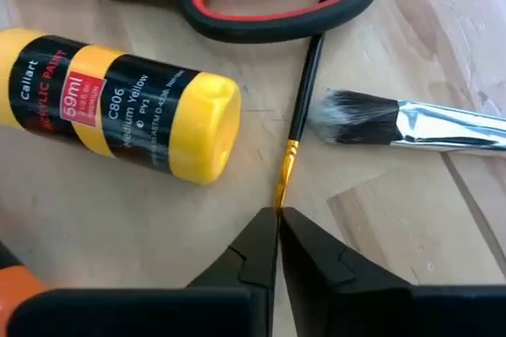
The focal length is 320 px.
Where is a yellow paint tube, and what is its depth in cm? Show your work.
Pixel: (107, 96)
Opposite edges: (77, 144), (100, 46)
Apparent size = √((100 - 77)² + (144 - 46)²) = 101 px
True size ≈ 3.0 cm
Distance from the camera = focal length · true size / apparent size = 320 · 3.0 / 101 = 9.5 cm
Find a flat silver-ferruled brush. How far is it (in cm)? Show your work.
Pixel: (429, 123)
Opposite edges: (435, 149), (439, 106)
Apparent size = √((439 - 435)² + (149 - 106)²) = 43 px
True size ≈ 1.5 cm
Distance from the camera = focal length · true size / apparent size = 320 · 1.5 / 43 = 11.2 cm
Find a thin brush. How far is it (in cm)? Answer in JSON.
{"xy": [296, 108], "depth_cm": 11.3}
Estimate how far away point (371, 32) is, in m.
0.116
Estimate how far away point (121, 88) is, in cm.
8.8
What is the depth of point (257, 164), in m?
0.113
